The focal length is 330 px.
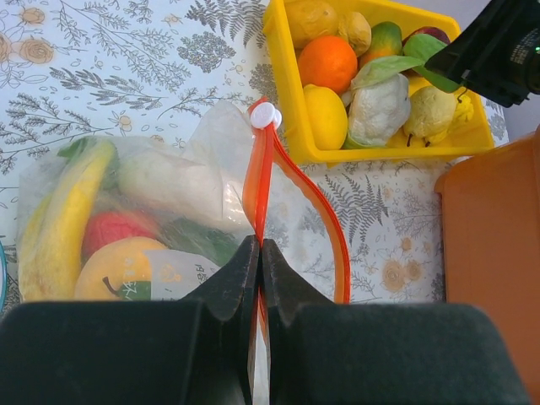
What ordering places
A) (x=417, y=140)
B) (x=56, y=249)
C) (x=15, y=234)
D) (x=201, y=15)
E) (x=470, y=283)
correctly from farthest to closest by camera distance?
(x=417, y=140) → (x=470, y=283) → (x=201, y=15) → (x=15, y=234) → (x=56, y=249)

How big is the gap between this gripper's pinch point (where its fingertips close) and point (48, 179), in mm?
246

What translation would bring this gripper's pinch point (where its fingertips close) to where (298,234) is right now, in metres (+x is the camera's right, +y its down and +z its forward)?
(0.045, 0.018, 0.261)

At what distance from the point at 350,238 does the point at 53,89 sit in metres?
0.382

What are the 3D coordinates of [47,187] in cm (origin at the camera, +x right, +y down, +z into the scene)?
(-19.2, -1.6, 29.1)

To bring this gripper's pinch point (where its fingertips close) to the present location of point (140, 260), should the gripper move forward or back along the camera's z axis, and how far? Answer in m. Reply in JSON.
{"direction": "forward", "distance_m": 0.079}

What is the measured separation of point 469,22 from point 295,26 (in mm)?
482

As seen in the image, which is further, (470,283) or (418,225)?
(418,225)

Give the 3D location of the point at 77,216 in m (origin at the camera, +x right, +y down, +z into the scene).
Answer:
(-0.142, 0.008, 0.250)

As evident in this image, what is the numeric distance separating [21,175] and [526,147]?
56.0 centimetres

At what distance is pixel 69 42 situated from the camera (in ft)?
1.118

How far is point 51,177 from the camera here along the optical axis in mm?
296

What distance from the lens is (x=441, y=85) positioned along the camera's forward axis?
409 millimetres

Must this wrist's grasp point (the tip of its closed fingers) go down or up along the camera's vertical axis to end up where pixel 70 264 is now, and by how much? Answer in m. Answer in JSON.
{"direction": "down", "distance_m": 0.025}

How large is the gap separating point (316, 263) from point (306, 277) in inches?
0.89

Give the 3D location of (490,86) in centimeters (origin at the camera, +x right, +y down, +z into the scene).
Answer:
(23.8, -12.5, 34.2)

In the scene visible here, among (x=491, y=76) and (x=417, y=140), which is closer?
(x=491, y=76)

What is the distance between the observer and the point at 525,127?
0.700m

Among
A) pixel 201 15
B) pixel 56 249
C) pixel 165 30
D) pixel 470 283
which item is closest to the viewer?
pixel 56 249

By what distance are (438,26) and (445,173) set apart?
9.89 inches

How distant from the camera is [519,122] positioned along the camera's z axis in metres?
0.711

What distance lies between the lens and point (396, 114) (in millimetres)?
407

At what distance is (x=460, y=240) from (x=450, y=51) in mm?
262

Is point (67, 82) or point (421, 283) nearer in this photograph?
point (67, 82)

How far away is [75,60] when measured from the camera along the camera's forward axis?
0.339 m

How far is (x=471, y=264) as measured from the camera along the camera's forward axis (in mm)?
451

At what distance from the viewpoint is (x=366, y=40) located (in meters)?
0.464
